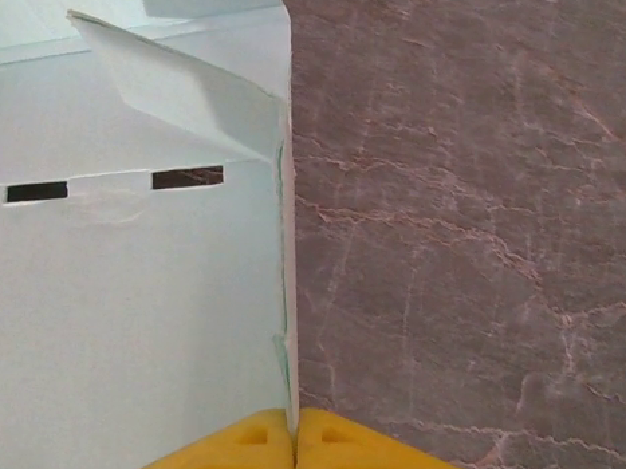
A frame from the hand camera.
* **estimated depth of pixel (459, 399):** 160 mm
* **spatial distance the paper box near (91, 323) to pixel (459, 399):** 110 mm
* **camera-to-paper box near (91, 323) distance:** 138 mm
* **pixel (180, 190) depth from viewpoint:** 149 mm
